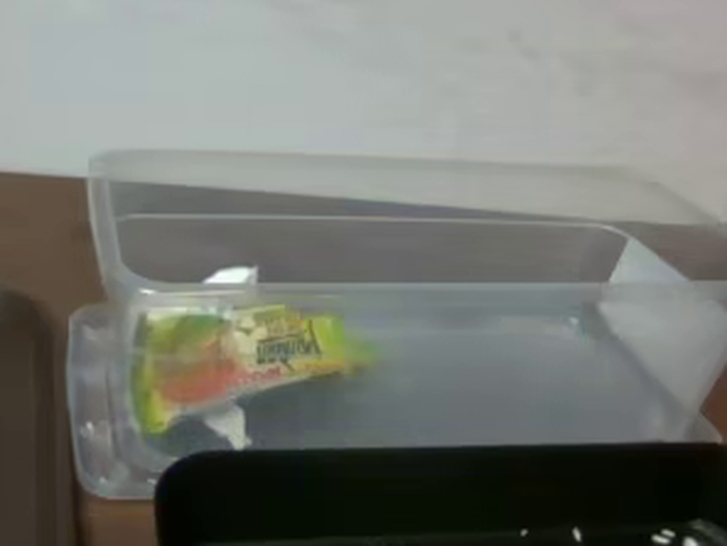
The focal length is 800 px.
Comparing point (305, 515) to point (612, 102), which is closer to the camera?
point (305, 515)

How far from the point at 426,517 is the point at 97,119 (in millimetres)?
386

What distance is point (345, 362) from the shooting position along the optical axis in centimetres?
34.9

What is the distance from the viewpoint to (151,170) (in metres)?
0.373

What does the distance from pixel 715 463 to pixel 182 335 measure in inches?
9.40

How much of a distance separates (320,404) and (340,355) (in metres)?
0.027

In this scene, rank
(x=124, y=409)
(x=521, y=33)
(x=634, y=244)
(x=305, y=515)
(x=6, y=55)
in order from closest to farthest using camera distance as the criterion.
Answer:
(x=305, y=515)
(x=124, y=409)
(x=634, y=244)
(x=6, y=55)
(x=521, y=33)

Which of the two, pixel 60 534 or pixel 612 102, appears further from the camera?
pixel 612 102

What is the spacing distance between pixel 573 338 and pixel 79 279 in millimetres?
276

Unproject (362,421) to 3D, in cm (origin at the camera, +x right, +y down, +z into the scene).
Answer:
(-0.2, 6.7, 36.1)

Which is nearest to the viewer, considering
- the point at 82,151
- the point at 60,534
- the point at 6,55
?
the point at 60,534

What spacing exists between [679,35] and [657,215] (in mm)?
249

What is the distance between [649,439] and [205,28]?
0.385 metres

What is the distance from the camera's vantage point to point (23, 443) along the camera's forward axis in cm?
32.6

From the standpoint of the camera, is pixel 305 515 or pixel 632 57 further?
pixel 632 57

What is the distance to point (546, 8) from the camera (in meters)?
0.613

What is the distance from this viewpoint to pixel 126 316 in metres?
0.308

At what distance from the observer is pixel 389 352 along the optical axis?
0.352 meters

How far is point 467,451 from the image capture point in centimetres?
32.6

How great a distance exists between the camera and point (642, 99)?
67.0 centimetres

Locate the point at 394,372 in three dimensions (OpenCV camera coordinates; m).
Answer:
(0.012, 0.044, 0.358)

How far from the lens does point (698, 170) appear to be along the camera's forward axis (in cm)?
71.8

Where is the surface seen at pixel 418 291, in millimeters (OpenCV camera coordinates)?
(21, 8, 332)
